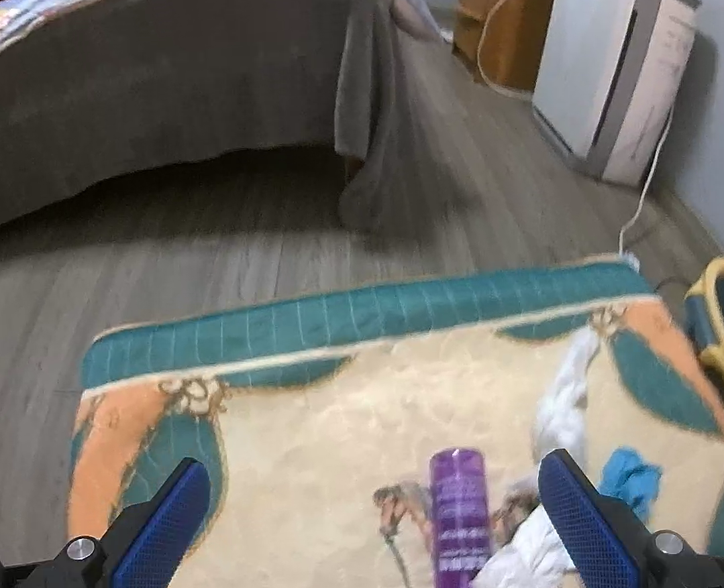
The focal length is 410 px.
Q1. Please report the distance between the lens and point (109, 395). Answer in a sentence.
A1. Its depth is about 25.0cm.

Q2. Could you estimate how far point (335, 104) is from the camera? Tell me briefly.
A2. 58.5cm from the camera.

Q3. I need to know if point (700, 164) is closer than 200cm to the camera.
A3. Yes

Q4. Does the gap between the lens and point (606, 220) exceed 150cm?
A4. No

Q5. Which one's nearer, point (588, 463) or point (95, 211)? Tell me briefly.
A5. Should be point (588, 463).

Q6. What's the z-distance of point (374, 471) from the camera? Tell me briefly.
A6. Maybe 23.4cm.

